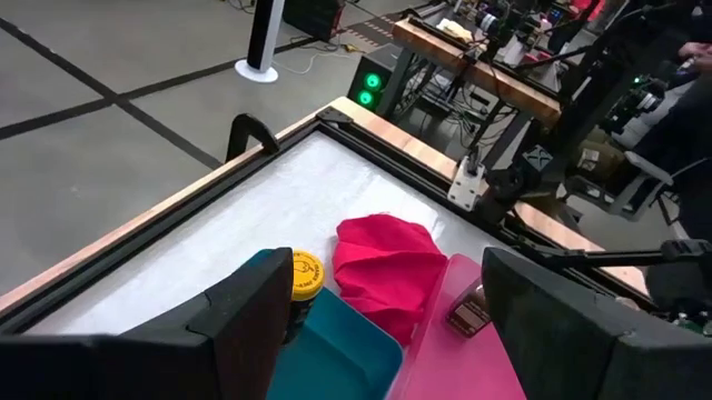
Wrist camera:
In the eye-in-hand camera, the up/down gap between the gripper's aim and the yellow-lidded jar near (307, 285) is 124mm down.
In the eye-in-hand camera, the up/down gap between the gripper's aim and the blue tray near (339, 361) is 245mm down.
Along where the gripper points, the separation between its tips and the blue tray near (339, 361) is 217mm.
The remaining forward travel before the fingers are even with the yellow-lidded jar near (307, 285) is 182mm.
